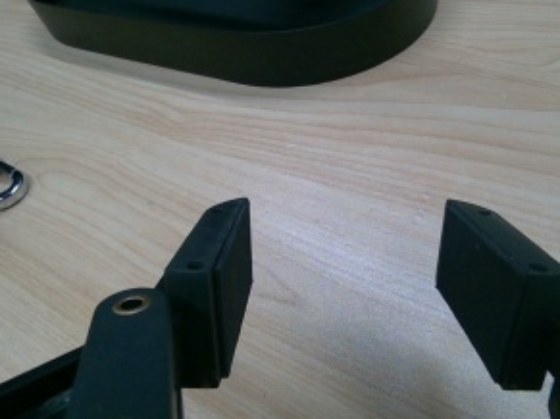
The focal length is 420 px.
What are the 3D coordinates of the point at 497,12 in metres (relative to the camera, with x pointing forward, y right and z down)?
(0.216, 0.116, -0.106)

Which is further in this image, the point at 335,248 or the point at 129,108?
the point at 129,108

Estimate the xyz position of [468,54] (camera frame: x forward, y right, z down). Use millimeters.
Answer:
(200, 93, -76)

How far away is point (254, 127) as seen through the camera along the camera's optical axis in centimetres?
20.0

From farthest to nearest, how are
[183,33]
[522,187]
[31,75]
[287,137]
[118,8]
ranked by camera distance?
[118,8] → [31,75] → [183,33] → [287,137] → [522,187]

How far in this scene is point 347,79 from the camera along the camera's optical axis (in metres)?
0.207

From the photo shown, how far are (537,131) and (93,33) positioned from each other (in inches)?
9.90

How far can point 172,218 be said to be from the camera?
0.176 meters

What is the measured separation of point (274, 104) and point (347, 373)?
13.4cm

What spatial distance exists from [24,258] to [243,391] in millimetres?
115

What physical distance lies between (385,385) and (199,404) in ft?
0.183

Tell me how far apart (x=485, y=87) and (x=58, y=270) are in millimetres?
197

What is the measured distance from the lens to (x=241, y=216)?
94 mm

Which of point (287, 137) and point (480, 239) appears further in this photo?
point (287, 137)

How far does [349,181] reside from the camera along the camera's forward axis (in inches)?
6.56

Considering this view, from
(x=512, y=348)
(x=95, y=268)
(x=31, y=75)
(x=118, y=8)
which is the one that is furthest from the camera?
(x=118, y=8)

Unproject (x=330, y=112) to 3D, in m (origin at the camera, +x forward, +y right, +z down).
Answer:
(0.195, 0.024, -0.045)

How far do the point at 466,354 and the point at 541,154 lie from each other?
0.087 m

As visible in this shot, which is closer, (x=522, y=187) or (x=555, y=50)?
(x=522, y=187)

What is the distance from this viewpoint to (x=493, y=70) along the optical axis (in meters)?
0.188

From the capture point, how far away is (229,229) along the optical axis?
0.087 meters

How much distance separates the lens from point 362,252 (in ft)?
0.476

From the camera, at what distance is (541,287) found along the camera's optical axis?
66 millimetres
